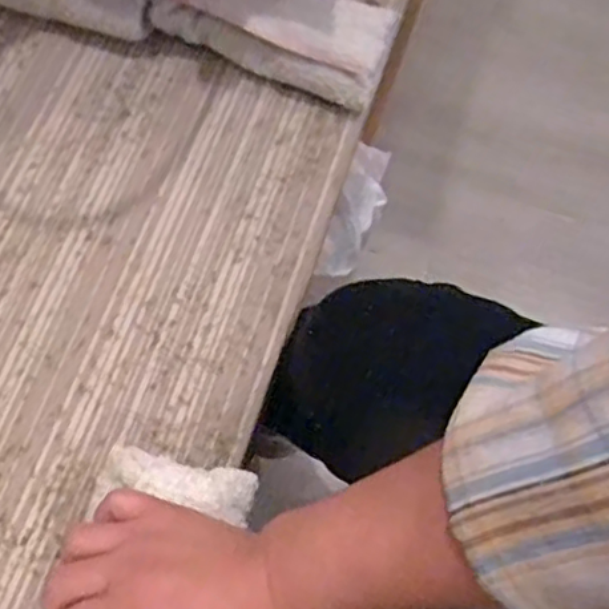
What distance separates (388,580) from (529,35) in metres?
1.122

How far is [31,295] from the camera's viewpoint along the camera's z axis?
19.34 inches

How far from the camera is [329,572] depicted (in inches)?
13.09

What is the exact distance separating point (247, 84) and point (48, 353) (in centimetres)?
26.3

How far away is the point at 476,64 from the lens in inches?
47.56

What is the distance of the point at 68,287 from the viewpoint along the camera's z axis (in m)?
0.497

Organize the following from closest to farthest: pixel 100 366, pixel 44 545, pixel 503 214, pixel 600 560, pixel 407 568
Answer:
pixel 600 560 → pixel 407 568 → pixel 44 545 → pixel 100 366 → pixel 503 214

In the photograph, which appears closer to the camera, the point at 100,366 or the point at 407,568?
the point at 407,568

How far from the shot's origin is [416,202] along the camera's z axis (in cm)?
109.3

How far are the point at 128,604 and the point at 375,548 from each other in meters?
0.115

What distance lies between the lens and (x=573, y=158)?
116.3 centimetres

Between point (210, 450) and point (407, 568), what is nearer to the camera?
point (407, 568)

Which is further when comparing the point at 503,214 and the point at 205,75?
the point at 503,214

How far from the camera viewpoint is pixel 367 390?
1.517 ft

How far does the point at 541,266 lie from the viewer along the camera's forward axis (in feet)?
3.478

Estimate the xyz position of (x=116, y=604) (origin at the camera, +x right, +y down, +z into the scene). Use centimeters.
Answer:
(-8.7, 13.9, 33.2)

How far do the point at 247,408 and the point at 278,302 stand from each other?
0.266 ft

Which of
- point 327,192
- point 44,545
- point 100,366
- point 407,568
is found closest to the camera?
point 407,568

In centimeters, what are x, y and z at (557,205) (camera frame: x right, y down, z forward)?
(35.3, -13.8, 112.3)

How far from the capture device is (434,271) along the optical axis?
1065 millimetres

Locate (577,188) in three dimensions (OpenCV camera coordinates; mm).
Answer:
(383, -163, 1136)

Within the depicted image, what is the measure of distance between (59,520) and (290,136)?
1.067 ft

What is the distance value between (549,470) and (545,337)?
0.096 metres
